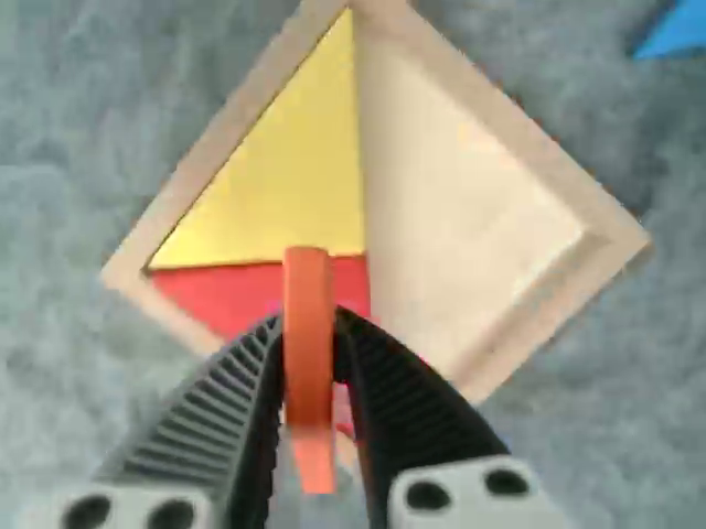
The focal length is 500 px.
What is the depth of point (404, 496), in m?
0.072
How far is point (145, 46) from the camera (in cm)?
15.0
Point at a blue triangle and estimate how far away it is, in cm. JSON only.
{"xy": [680, 32], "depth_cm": 13.4}
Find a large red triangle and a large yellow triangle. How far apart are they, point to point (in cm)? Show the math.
Large red triangle: at (228, 298), depth ≈ 15.9 cm
Large yellow triangle: at (288, 190), depth ≈ 14.9 cm
Offset across the image ≈ 3.9 cm
Depth offset = 15.9 - 14.9 = 1.0 cm
Distance = √(offset across the image² + depth offset²) = √(3.9² + 1.0²) = 4.0 cm
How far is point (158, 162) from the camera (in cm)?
15.9
